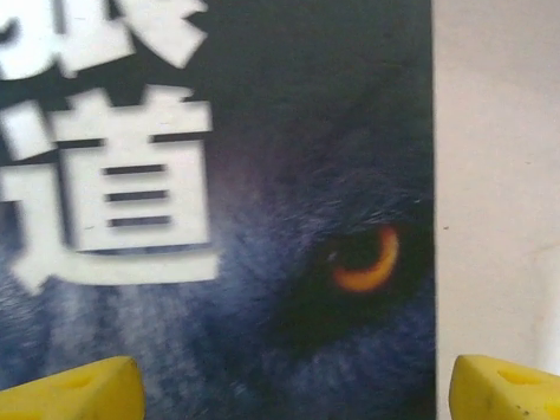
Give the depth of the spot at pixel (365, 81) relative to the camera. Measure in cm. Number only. 10.2
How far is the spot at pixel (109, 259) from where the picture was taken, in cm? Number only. 10.7
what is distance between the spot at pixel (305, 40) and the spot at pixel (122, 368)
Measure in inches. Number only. 3.0
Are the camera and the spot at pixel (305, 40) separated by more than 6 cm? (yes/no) yes
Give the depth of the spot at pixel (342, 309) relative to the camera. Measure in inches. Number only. 4.3
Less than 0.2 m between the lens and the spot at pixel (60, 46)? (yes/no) yes
